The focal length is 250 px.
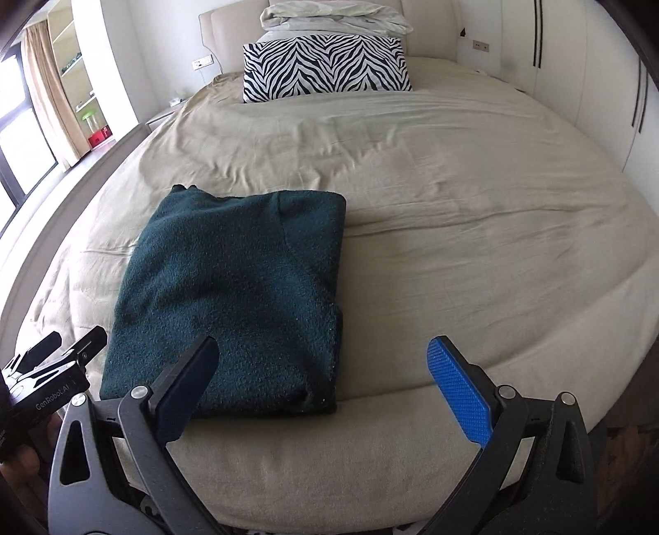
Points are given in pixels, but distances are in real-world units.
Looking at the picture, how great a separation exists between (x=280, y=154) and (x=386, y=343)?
0.43 meters

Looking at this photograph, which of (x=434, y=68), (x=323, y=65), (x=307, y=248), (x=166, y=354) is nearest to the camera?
(x=166, y=354)

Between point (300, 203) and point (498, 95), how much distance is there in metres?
1.17

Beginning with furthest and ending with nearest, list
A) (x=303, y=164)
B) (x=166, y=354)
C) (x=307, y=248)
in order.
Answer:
(x=303, y=164), (x=307, y=248), (x=166, y=354)

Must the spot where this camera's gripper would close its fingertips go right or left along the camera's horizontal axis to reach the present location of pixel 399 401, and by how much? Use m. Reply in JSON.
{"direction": "right", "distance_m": 0.063}

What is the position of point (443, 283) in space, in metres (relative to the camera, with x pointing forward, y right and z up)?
(0.257, 0.130, -0.019)

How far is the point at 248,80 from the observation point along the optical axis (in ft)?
2.75

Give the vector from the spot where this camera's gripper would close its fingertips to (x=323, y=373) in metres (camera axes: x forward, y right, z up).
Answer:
(0.049, -0.001, -0.042)

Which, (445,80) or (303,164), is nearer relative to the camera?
(303,164)

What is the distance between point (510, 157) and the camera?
1.372 ft

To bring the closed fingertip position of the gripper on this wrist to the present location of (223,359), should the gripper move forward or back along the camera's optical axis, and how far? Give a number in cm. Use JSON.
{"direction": "forward", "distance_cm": 4.8}

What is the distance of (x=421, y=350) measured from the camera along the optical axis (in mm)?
217

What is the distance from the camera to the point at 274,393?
0.17 metres

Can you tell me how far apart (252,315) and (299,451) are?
0.406 feet

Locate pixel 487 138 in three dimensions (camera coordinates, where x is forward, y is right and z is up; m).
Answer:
(0.477, 0.398, 0.313)

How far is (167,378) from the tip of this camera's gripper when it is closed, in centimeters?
8.0

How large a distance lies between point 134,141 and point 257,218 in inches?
87.81

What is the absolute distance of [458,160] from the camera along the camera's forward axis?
1.375 feet

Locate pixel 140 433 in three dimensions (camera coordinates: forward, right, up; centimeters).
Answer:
(4.3, -4.7, -4.3)

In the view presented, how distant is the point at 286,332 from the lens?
19.9 centimetres

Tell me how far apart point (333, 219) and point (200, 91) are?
1.72 m

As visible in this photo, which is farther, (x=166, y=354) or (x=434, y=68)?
(x=434, y=68)

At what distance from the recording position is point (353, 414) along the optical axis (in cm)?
18.8

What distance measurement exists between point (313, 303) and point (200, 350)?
0.406ft

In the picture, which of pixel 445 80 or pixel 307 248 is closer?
pixel 307 248

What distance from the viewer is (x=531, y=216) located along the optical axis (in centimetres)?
31.3

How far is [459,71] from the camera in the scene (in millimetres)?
1123
